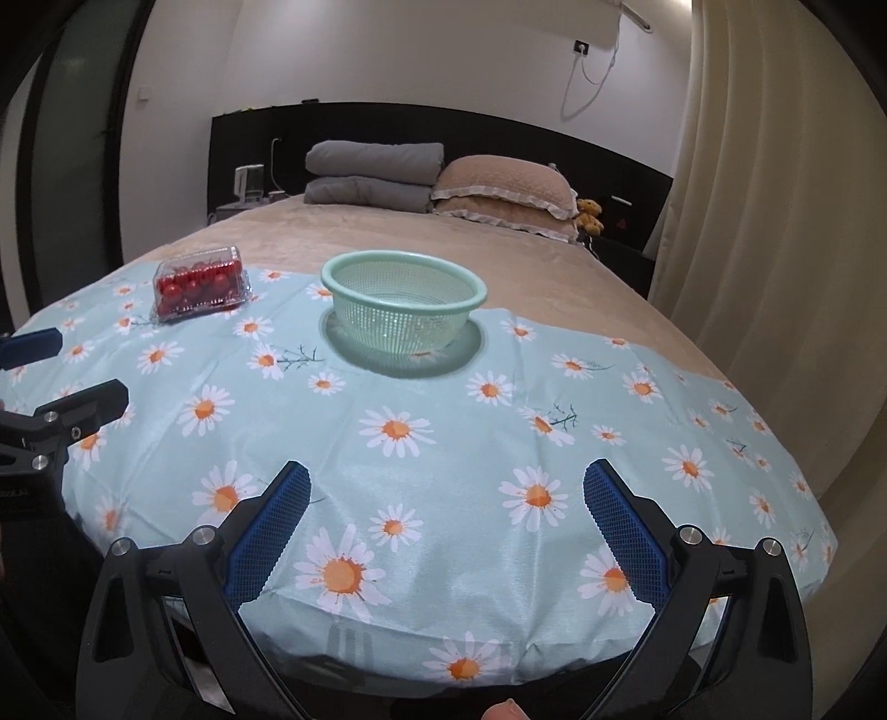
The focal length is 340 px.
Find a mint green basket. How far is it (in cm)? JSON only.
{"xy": [417, 286], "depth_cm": 50.9}
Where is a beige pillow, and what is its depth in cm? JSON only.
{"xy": [491, 176], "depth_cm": 135.8}
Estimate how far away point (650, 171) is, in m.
1.510
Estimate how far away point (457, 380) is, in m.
0.379
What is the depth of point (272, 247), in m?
0.697
